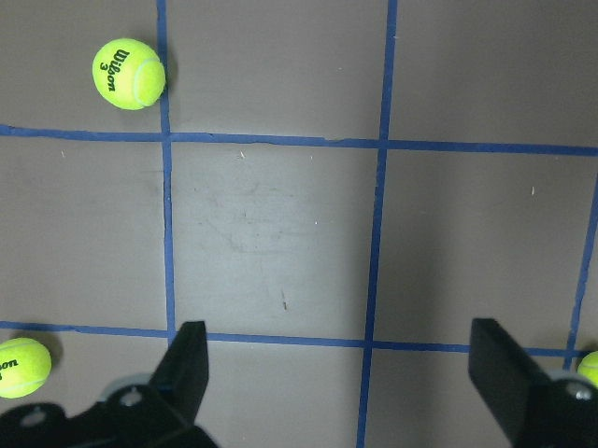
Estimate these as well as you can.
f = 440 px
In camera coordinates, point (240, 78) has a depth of 47 cm.
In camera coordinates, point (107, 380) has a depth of 55 cm.
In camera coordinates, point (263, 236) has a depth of 50 cm.
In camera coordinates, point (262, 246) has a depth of 51 cm.
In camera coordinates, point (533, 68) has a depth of 45 cm.
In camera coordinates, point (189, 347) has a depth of 12 cm.
